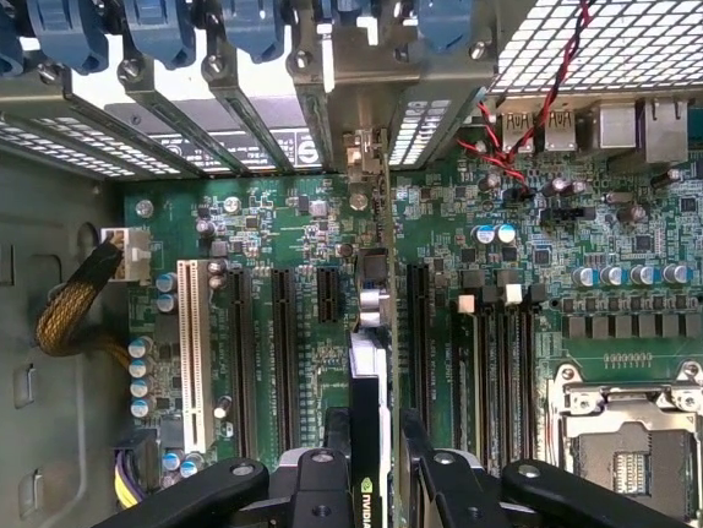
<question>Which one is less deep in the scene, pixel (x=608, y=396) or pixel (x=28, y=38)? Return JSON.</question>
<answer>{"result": "pixel (x=28, y=38)"}</answer>
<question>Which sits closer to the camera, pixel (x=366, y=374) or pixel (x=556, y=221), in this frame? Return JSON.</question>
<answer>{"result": "pixel (x=366, y=374)"}</answer>
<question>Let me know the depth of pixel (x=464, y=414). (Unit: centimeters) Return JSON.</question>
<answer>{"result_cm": 22.1}</answer>
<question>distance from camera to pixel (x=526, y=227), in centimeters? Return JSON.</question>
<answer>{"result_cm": 22.1}</answer>
